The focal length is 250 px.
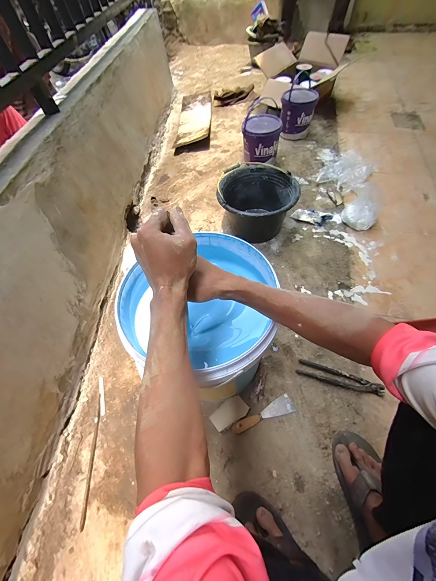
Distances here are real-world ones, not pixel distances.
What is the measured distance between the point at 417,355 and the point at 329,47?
6.978 ft

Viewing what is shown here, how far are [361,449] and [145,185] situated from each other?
1340 millimetres

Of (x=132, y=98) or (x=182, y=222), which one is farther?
(x=132, y=98)

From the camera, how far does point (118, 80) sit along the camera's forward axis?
1.019 meters

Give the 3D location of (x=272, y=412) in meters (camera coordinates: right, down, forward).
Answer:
(0.145, 0.327, 0.660)

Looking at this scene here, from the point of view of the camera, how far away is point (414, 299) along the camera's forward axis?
82.4cm

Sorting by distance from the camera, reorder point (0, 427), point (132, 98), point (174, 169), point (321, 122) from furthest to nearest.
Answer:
point (321, 122)
point (174, 169)
point (132, 98)
point (0, 427)

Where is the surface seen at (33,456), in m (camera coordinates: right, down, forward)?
(-0.432, 0.388, 0.575)

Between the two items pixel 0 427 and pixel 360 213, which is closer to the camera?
pixel 0 427

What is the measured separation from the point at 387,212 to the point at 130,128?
1.187m

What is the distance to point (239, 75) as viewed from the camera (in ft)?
6.596

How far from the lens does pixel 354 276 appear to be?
2.902ft

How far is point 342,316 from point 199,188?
1.072 meters

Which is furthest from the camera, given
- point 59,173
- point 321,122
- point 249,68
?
point 249,68

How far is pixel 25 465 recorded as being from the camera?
0.552 meters

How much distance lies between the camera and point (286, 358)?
74.3cm

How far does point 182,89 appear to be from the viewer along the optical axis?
2009mm

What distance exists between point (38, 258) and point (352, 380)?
0.886 meters

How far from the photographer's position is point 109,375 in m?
0.763

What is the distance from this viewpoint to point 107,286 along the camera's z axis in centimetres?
88.8

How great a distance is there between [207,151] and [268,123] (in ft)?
1.280

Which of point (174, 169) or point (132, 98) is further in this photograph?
point (174, 169)

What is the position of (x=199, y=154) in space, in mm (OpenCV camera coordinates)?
(-103, -770, 1387)
